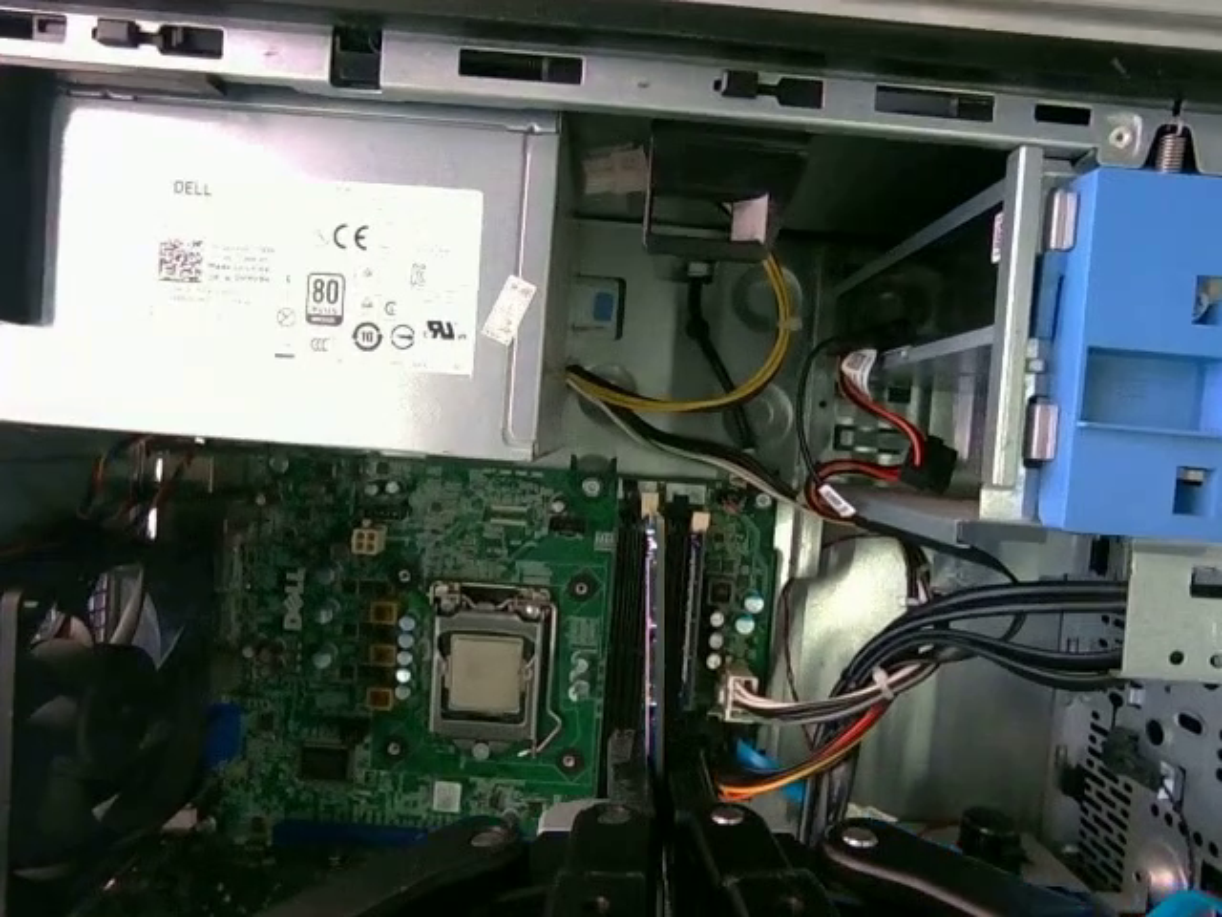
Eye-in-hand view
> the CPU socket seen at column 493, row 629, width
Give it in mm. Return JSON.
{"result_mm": 48}
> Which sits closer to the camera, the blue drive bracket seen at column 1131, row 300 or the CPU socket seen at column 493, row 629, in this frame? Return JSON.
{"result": "blue drive bracket"}
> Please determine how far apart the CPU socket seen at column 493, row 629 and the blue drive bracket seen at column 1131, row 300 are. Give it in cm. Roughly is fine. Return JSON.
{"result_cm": 24}
